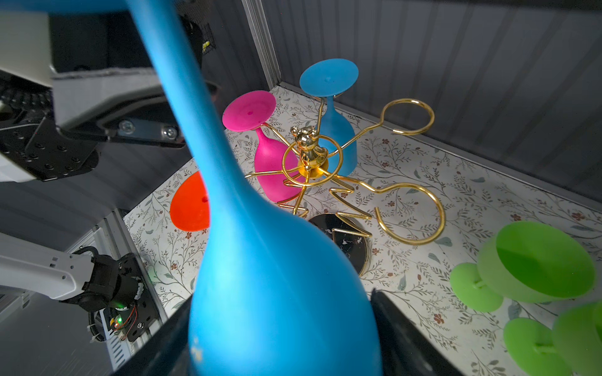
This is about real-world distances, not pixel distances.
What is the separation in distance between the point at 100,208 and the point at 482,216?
1.02m

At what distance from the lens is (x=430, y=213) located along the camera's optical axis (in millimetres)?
455

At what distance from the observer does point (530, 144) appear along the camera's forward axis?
0.43 meters

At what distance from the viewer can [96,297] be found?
410 mm

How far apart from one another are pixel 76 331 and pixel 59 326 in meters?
0.07

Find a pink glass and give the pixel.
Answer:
(273, 163)

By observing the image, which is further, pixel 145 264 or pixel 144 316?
pixel 145 264

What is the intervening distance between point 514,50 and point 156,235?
2.853ft

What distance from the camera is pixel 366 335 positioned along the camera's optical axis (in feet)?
0.21

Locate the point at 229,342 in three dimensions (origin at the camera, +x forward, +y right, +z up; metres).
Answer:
(0.057, -0.017, -0.040)

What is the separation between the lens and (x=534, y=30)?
32.6cm

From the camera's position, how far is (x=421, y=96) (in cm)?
52.0

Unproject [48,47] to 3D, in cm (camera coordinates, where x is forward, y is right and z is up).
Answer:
(9.1, -10.5, 5.5)

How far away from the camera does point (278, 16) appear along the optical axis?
26.62 inches

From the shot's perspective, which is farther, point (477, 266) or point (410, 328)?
point (477, 266)

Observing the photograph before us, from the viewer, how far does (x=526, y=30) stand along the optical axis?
332 mm

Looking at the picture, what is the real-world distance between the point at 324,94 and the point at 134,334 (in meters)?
0.59
